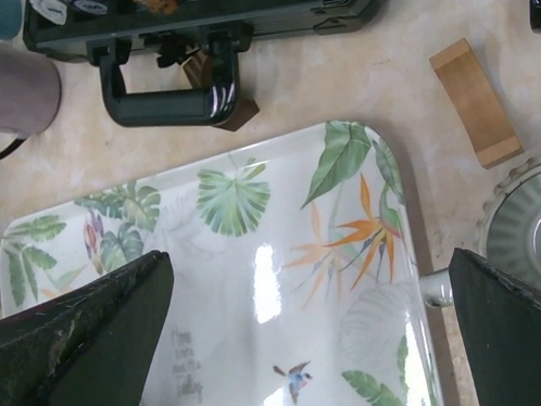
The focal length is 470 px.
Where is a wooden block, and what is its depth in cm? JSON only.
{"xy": [455, 64], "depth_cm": 28.8}
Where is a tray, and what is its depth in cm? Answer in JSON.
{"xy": [292, 370], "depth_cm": 34.5}
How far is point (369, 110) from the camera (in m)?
0.332
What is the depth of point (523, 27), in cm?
28.9
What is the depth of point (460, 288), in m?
0.141
